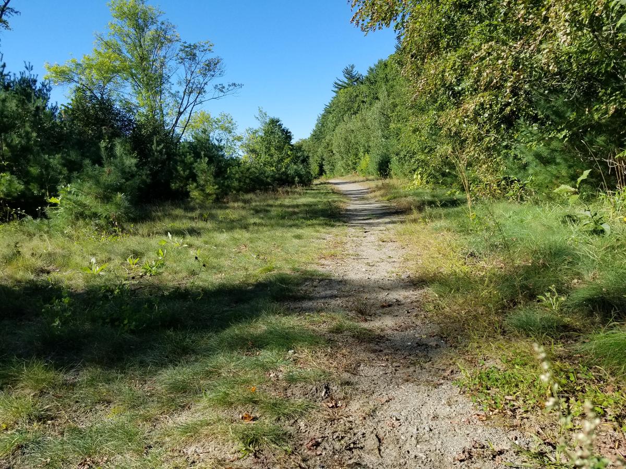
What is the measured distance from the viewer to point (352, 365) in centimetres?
277

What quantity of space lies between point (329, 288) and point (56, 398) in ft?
10.0

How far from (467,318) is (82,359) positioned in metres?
3.50

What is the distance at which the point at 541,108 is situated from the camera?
654 cm

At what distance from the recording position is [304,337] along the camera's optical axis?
3.16 m

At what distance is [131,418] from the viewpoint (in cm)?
222

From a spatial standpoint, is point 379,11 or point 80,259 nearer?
point 80,259

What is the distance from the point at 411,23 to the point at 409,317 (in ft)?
24.2

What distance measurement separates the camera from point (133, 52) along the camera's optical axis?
26.3 metres

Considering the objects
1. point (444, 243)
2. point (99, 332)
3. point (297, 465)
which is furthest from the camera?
point (444, 243)

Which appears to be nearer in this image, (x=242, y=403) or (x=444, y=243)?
(x=242, y=403)

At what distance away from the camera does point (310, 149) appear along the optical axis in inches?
2731

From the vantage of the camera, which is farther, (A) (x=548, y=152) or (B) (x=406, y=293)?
(A) (x=548, y=152)

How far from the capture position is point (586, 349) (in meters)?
2.49

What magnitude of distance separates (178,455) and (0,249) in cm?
671

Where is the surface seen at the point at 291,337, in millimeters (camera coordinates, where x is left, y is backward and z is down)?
(195, -3180, 952)

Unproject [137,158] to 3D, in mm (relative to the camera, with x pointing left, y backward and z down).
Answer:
(5546, -10875, -2414)

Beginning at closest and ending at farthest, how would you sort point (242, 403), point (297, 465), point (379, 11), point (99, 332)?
point (297, 465) < point (242, 403) < point (99, 332) < point (379, 11)

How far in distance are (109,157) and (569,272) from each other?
12.4m

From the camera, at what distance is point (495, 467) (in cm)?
176

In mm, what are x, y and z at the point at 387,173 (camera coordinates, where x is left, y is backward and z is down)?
(-6685, -30953, -5512)

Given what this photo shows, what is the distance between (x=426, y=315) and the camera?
3.62 meters

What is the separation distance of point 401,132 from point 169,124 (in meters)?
18.0
